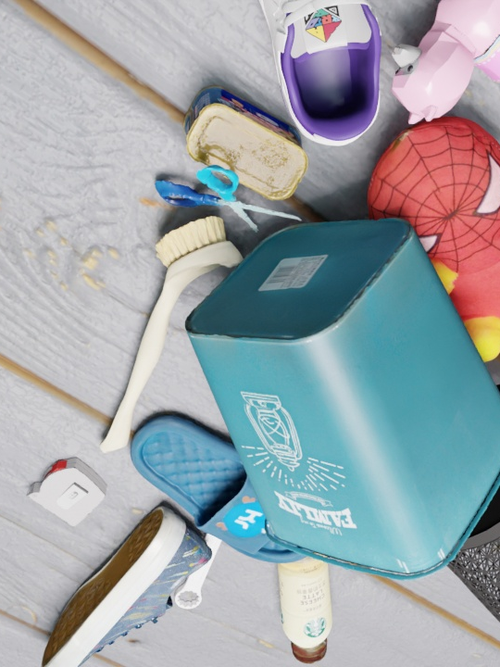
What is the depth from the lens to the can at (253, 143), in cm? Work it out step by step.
Opposite edges: (187, 112), (304, 175)
Actual size parallel to the image plane ≈ 10.7 cm
Size in pixels = √((304 − 187)² + (175 − 112)²) = 133 px
Focal length ≈ 850 px
Distance from the camera = focal length × actual size / size in pixels = 850 × 10.7 / 133 = 68.4 cm
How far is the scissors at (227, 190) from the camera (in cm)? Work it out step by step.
Opposite edges: (165, 180), (299, 221)
Actual size parallel to the image plane ≈ 11.5 cm
Size in pixels = √((299 − 165)² + (221 − 180)²) = 140 px
Distance from the camera = focal length × actual size / size in pixels = 850 × 11.5 / 140 = 69.8 cm
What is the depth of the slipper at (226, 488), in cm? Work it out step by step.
Opposite edges: (146, 419), (298, 560)
Actual size parallel to the image plane ≈ 20.3 cm
Size in pixels = √((298 − 146)² + (560 − 419)²) = 207 px
Distance from the camera = focal length × actual size / size in pixels = 850 × 20.3 / 207 = 83.4 cm
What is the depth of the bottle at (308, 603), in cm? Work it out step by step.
Opposite edges: (302, 559), (309, 663)
Actual size parallel to the image plane ≈ 11.3 cm
Size in pixels = √((309 − 302)² + (663 − 559)²) = 104 px
Distance from the camera = focal length × actual size / size in pixels = 850 × 11.3 / 104 = 92.4 cm
